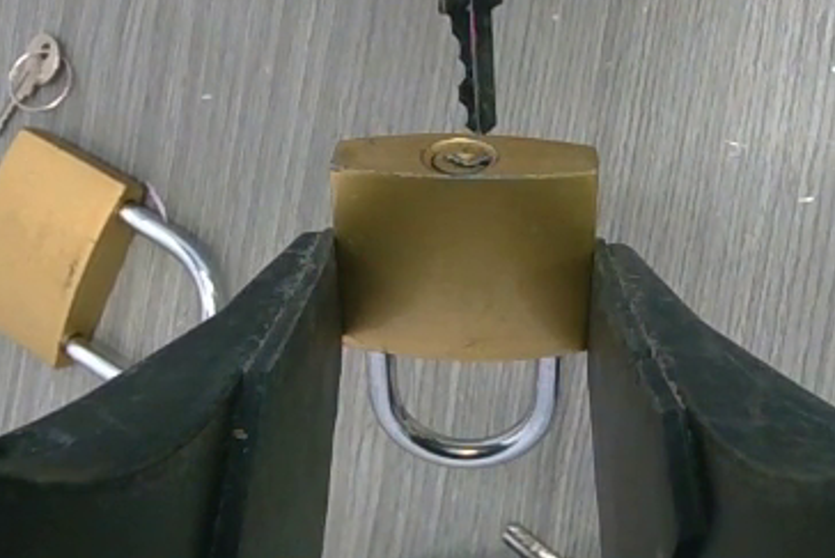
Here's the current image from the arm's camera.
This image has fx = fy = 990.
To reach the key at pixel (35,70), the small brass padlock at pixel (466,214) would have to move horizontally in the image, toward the left.
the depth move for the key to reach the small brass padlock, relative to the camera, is closer
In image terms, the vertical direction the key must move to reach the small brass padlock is down.
